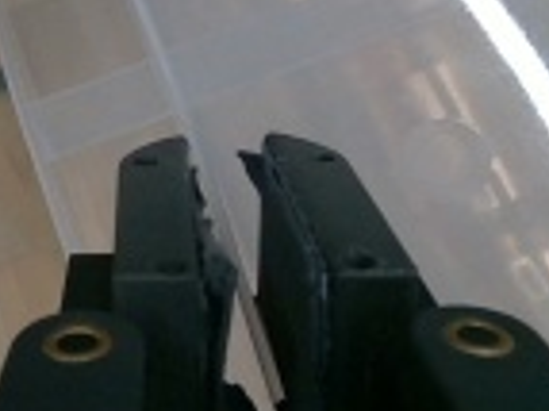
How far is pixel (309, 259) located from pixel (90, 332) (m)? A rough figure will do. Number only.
0.02
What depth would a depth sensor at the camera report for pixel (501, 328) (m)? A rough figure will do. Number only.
0.07
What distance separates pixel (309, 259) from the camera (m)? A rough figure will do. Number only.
0.08
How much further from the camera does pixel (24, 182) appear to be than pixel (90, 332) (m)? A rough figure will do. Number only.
0.22
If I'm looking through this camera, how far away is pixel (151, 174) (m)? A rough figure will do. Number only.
0.10
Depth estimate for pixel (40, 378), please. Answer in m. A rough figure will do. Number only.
0.06
